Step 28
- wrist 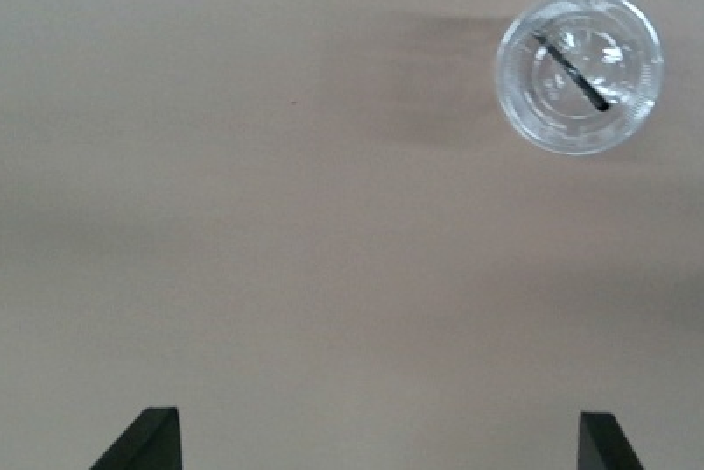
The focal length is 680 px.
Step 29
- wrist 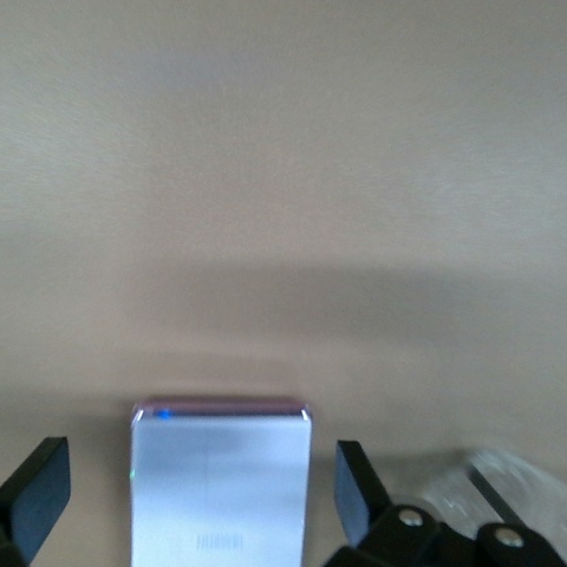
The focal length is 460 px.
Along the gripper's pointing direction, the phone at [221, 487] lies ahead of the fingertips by 3cm.
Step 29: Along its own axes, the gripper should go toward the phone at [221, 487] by 0cm to the right and 3cm down.
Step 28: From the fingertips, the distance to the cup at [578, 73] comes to 29cm.
